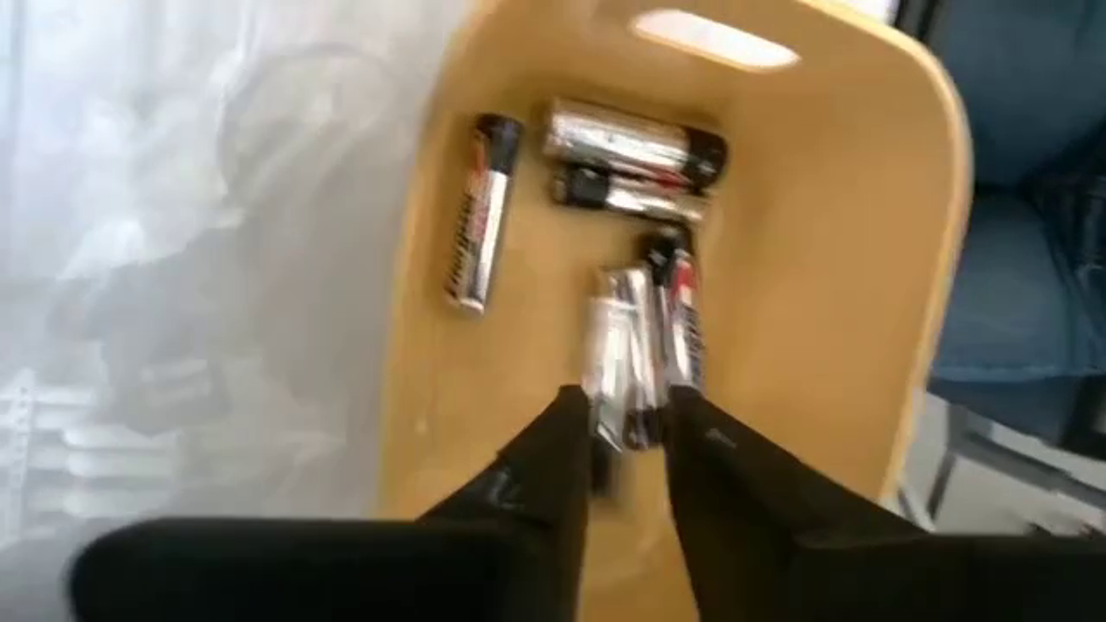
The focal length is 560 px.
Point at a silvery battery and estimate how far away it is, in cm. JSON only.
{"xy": [496, 132], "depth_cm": 12.8}
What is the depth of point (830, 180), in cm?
13.3
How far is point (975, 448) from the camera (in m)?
0.870
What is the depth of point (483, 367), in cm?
14.6
